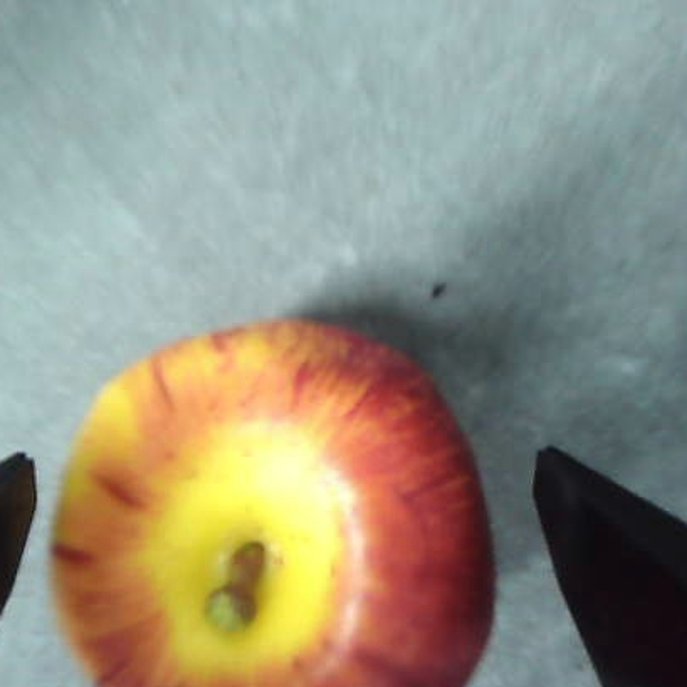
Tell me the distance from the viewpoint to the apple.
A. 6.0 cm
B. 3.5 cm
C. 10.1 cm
C. 10.1 cm
